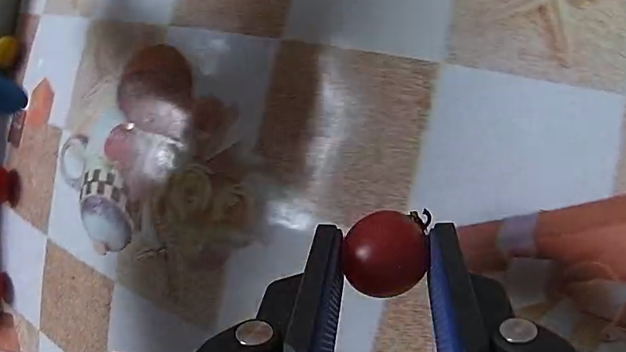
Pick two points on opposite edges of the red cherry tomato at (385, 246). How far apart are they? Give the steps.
True size ≈ 2.2 cm
Edge pixels: (385, 210), (385, 298)
Apparent size = 298 - 210 = 88 px
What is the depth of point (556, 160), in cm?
15.2
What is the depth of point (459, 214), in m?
0.16
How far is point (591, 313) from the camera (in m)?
0.14
